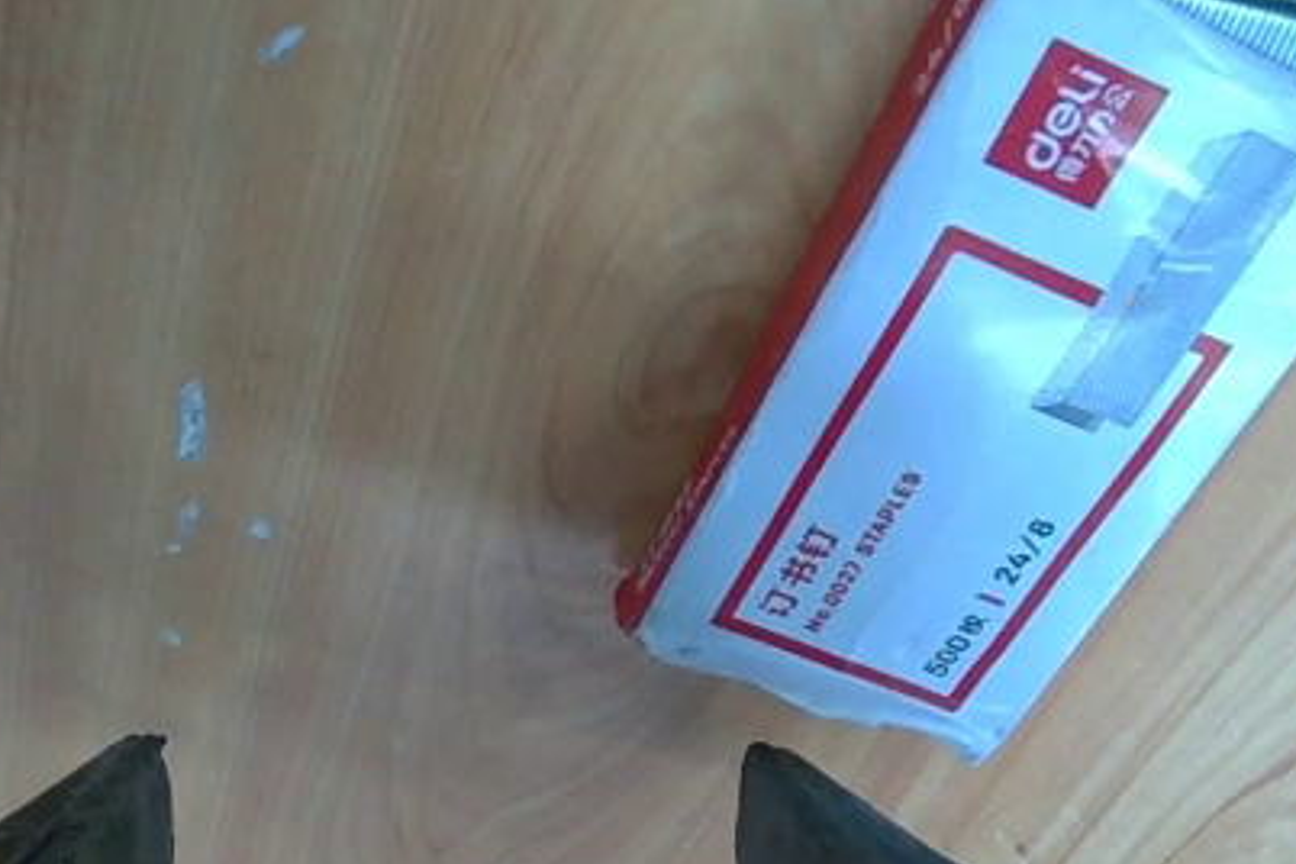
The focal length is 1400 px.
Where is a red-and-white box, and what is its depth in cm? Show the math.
Location: (1126, 201)
Edges: (850, 717), (1215, 35)
Size in pixels = √((1215 − 850)² + (717 − 35)²) = 774 px
Real size ≈ 6.6 cm
Distance = focal length × real size ÷ size in pixels = 1400 × 6.6 ÷ 774 = 11.9 cm
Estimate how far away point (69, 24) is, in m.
0.12
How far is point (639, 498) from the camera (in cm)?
14.0
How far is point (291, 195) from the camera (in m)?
0.13
